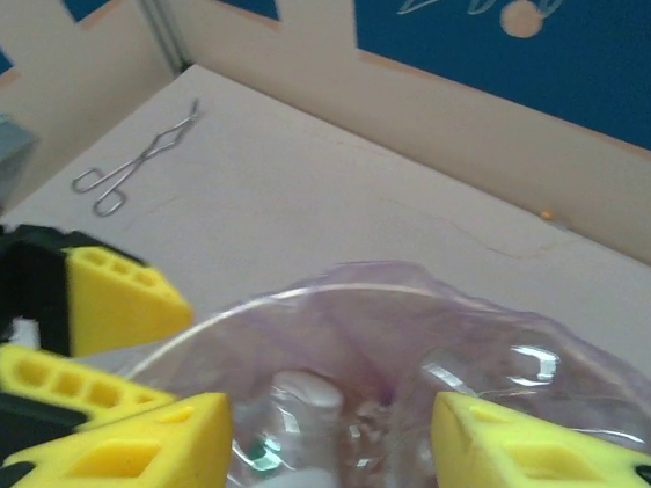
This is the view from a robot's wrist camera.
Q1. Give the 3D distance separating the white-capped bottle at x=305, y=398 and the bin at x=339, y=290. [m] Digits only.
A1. 0.074

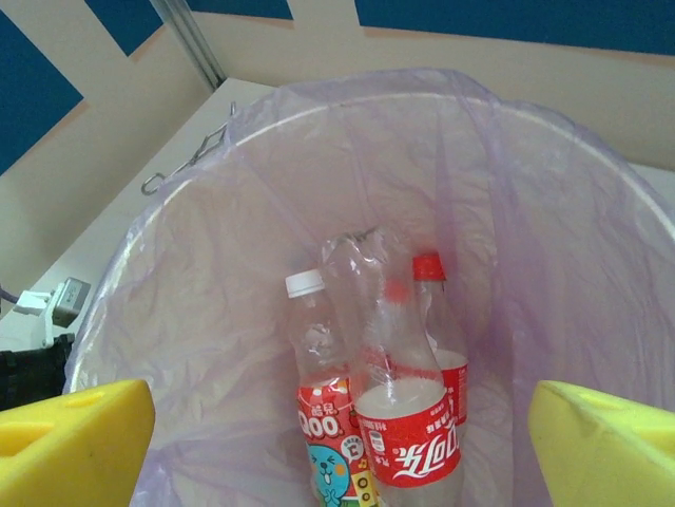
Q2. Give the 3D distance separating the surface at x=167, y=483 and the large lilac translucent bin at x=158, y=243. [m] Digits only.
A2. 0.116

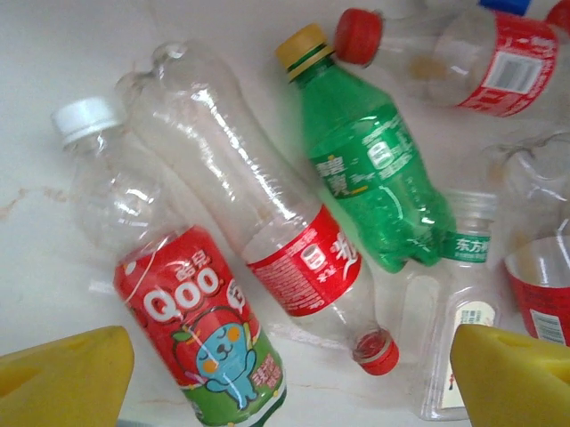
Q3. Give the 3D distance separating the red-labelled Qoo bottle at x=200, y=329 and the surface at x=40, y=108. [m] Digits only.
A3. 0.158

